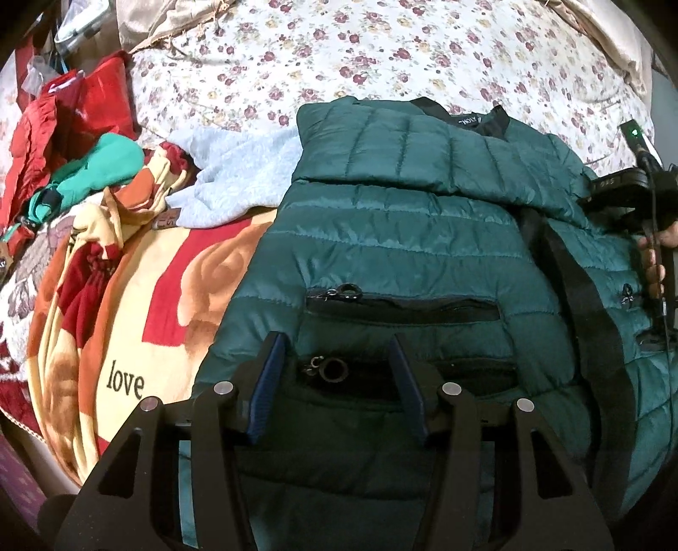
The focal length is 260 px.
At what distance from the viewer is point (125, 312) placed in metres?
0.18

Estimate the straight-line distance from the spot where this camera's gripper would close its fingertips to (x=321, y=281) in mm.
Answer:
37

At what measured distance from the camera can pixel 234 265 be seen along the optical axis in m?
0.21

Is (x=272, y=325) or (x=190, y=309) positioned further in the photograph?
(x=190, y=309)

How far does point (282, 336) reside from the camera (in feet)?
0.37

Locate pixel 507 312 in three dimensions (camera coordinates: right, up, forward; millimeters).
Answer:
(96, -19, 123)

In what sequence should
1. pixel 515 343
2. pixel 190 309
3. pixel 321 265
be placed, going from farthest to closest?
pixel 190 309 > pixel 321 265 > pixel 515 343

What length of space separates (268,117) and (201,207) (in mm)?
225

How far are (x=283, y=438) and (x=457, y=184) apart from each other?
22.3 cm

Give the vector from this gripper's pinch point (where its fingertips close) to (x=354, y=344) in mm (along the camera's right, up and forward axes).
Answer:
(9, 3, -10)

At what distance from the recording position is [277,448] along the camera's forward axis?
8.7 cm

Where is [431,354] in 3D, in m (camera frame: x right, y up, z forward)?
(0.046, -0.036, 0.115)

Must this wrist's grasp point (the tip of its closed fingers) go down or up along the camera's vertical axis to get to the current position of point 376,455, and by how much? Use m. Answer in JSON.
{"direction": "down", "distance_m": 0.034}

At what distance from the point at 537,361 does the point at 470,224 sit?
0.12 meters

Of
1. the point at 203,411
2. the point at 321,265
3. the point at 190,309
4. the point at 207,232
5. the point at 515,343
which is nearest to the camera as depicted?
the point at 203,411

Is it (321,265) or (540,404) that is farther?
(321,265)

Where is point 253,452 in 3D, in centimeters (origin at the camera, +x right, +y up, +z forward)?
(-3.4, -7.1, 8.5)

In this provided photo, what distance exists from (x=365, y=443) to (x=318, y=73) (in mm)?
508

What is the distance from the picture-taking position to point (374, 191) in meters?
0.21

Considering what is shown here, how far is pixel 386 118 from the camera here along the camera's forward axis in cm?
24.0

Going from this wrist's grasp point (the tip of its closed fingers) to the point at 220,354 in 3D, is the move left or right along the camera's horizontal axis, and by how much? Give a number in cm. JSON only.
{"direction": "left", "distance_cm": 5.5}

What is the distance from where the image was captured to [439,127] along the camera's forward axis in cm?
23.1

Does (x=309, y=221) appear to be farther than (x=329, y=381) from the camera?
Yes

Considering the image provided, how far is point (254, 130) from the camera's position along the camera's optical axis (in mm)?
389

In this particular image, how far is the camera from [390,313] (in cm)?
13.4

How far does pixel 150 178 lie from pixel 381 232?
353mm

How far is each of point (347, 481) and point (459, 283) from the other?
12.1 cm
